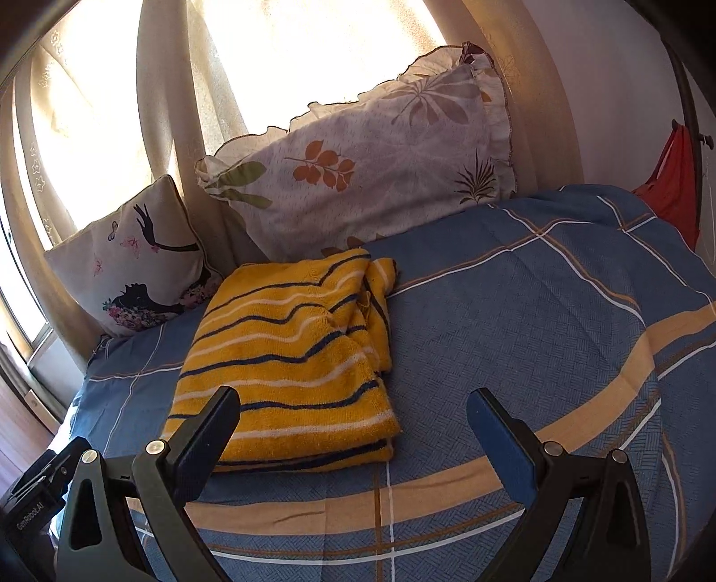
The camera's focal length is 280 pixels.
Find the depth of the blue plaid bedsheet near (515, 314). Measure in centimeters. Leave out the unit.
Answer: 20.4
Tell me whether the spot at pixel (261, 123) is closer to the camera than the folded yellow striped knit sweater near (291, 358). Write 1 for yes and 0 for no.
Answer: 0
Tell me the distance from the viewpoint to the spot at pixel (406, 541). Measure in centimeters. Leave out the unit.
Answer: 10.8
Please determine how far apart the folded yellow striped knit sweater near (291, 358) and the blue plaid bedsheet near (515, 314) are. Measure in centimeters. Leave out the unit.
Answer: 18.5
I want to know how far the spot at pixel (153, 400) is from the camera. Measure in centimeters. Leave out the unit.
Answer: 28.2
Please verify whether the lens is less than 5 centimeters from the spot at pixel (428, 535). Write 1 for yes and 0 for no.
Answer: 0
